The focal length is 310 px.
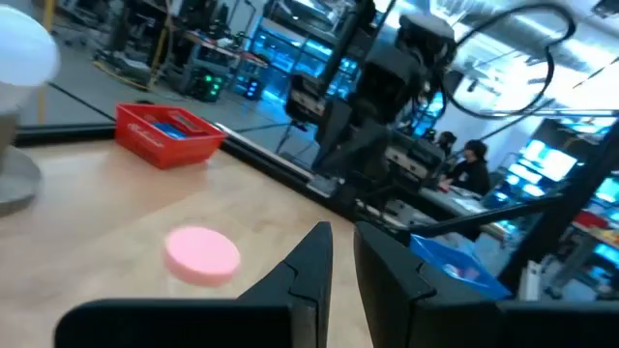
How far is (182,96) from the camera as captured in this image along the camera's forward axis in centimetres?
409.7

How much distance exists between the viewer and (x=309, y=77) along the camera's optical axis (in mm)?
341

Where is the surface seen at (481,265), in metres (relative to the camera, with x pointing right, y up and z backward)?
(0.314, -0.163, -0.577)

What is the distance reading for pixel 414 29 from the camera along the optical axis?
0.330m

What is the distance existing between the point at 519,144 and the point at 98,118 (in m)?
4.212

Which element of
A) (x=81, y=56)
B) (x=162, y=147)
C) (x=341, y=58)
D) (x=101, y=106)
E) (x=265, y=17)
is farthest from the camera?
(x=265, y=17)

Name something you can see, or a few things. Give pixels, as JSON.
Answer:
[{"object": "hourglass cap", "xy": [201, 253]}]

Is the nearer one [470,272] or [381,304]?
[381,304]

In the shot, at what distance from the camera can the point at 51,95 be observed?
247.0 centimetres

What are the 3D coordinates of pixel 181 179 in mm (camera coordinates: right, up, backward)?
(-192, -3, -459)

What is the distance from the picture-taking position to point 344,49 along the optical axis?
3.516ft

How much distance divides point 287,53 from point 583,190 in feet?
14.237

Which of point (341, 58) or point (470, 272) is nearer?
point (470, 272)

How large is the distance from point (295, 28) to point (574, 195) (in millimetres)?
4399

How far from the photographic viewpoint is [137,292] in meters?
0.252

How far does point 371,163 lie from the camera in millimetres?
331

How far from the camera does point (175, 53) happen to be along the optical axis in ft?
13.098

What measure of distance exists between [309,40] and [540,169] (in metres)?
3.313
